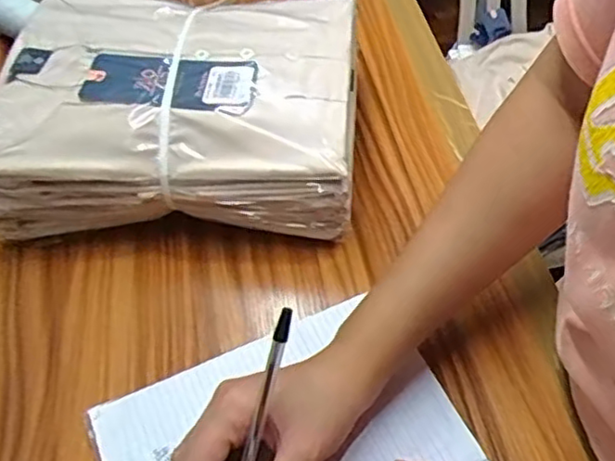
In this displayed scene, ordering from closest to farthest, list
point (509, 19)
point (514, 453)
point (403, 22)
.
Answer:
point (514, 453), point (403, 22), point (509, 19)

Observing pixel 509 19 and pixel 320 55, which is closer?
pixel 320 55

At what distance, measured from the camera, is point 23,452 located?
41.6 centimetres

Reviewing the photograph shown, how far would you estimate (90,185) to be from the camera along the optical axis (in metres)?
0.47

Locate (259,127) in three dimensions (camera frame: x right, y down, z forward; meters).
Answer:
(-0.031, -0.071, 0.459)

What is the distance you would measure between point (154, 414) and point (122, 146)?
182 mm

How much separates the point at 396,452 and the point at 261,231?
198 millimetres

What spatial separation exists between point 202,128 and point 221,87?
0.03 meters

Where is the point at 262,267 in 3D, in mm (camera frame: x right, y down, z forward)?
(-31, 28, 486)

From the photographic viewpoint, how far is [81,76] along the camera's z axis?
19.47 inches

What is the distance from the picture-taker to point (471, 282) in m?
0.37

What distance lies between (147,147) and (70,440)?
0.640ft

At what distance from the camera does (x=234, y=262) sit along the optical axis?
1.617 ft

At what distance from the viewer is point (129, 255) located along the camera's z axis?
509mm

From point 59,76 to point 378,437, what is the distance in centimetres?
33.7

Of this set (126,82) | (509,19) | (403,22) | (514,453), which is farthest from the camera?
(509,19)

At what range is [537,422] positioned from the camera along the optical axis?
382 mm

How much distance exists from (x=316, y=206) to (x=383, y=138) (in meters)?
0.14

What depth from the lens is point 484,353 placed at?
421 millimetres

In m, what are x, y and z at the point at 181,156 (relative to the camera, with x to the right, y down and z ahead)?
(-0.084, -0.051, 0.465)

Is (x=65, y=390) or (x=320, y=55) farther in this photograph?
(x=320, y=55)

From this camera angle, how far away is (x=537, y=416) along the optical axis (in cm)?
38.5

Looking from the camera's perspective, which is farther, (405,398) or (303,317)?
(303,317)
